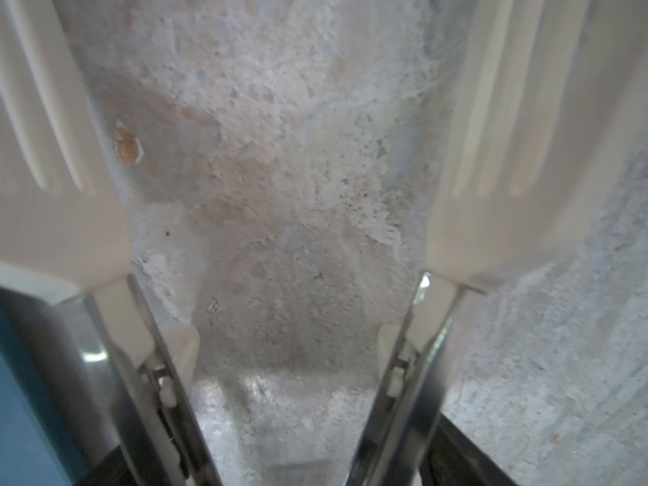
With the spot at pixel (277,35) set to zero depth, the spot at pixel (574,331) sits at 38 mm.
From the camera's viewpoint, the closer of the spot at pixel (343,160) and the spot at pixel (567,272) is the spot at pixel (343,160).
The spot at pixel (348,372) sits 104 mm from the camera.
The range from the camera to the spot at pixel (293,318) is 96 mm.
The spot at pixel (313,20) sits 85 mm from the camera.
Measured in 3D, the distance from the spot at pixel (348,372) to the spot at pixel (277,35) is 108 mm.
